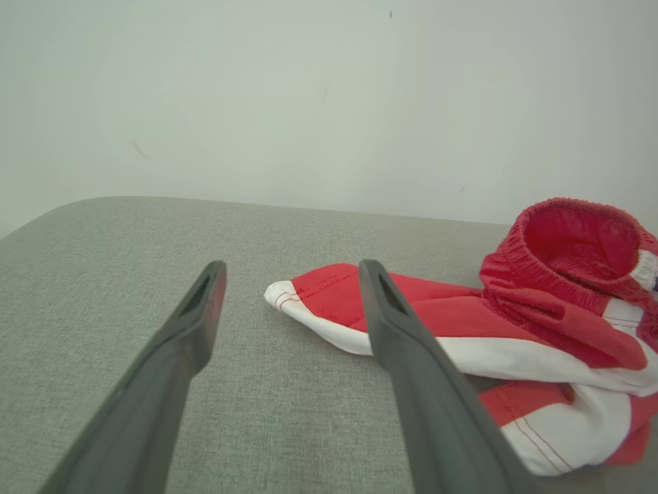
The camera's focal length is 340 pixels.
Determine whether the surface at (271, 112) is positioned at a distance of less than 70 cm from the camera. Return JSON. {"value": true}
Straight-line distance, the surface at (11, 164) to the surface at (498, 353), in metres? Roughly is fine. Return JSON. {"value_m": 0.74}
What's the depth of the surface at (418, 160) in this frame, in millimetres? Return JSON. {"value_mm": 559}
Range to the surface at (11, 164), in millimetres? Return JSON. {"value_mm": 501}
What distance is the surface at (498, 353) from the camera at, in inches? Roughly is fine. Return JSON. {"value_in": 7}
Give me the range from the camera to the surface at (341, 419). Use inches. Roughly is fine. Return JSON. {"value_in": 7}
